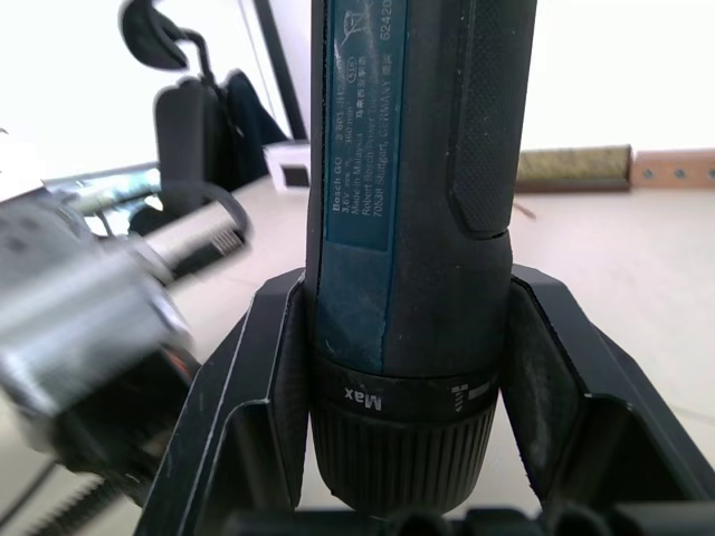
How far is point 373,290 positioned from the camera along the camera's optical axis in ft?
0.225

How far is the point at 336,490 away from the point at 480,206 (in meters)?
0.061

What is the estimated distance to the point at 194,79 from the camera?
0.846 m

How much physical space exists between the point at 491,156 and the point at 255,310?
4.5 cm

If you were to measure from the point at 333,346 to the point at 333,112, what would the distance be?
3.7 cm

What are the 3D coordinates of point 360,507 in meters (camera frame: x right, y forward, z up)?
(0.001, 0.083, -0.046)

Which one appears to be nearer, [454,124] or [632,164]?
[454,124]

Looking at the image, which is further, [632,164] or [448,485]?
[632,164]

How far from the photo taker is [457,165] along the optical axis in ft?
0.206

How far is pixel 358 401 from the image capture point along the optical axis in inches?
2.92

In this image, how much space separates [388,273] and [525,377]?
0.097ft

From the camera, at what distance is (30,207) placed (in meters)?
0.153

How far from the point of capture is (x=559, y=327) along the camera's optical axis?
0.217ft

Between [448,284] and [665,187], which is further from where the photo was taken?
[665,187]

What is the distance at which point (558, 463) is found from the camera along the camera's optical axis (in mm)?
63

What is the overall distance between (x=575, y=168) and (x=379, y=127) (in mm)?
547

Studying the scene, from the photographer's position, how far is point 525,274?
80 millimetres

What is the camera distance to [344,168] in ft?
0.219

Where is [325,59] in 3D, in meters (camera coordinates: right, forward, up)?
(-0.005, 0.066, 0.031)

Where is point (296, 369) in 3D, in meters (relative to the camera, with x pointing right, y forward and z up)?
(-0.010, 0.073, -0.017)
